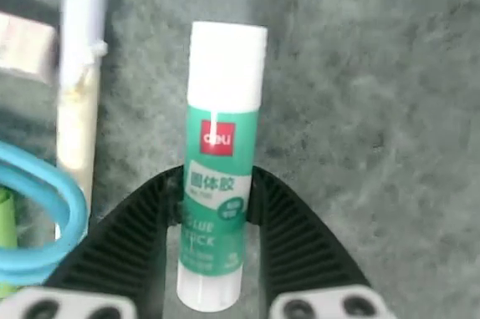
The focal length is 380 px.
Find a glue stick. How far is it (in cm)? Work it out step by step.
Position in the image: (217, 169)
Edge pixels: (184, 165), (252, 170)
Size in pixels = √((252 - 184)² + (170 - 165)²) = 68 px
Actual size ≈ 2.2 cm
Depth = focal length × actual size / size in pixels = 380 × 2.2 / 68 = 12.3 cm
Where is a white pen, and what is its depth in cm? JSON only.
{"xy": [80, 43], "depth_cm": 12.8}
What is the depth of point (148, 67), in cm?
13.9
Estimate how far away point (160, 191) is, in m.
0.116
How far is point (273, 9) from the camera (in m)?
0.138
